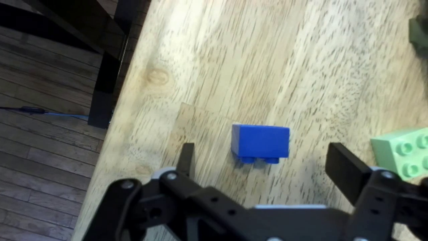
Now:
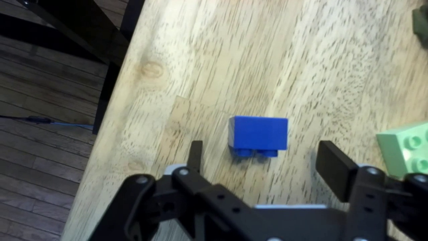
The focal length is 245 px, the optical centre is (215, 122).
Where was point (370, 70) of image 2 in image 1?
[367, 78]
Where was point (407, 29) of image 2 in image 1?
[403, 38]
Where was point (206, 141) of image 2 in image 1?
[210, 146]
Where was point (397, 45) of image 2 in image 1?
[393, 54]
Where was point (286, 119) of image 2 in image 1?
[288, 129]
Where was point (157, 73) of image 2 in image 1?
[163, 80]
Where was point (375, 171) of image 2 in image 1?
on the gripper
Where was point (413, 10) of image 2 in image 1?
[410, 19]
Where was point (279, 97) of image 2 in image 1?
[280, 104]
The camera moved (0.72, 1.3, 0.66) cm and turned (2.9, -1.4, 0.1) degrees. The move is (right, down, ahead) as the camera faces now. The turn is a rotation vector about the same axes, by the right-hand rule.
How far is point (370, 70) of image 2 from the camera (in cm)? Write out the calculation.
In image 1: (367, 78)
Lens distortion: small
Without the rotation = (367, 78) rotated by (-2.9, 1.4, -0.1) degrees = (374, 90)
Parallax in y = 90 - 70 = 20 px
Pixels from centre = 90 - 122 = -32 px
Depth = (focal length * move down - pixels from centre * move ahead) / parallax = (245 * 1.3 - (-32) * 0.66) / 20 = (318.5 - (-21.12)) / 20 = 339.62 / 20 = 17.0 cm
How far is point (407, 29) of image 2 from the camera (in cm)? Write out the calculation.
In image 1: (403, 38)
Lens distortion: small
Without the rotation = (403, 38) rotated by (-2.9, 1.4, -0.1) degrees = (409, 50)
Parallax in y = 50 - 29 = 21 px
Pixels from centre = 50 - 122 = -72 px
Depth = (focal length * move down - pixels from centre * move ahead) / parallax = (245 * 1.3 - (-72) * 0.66) / 21 = (318.5 - (-47.52)) / 21 = 366.02 / 21 = 17.4 cm
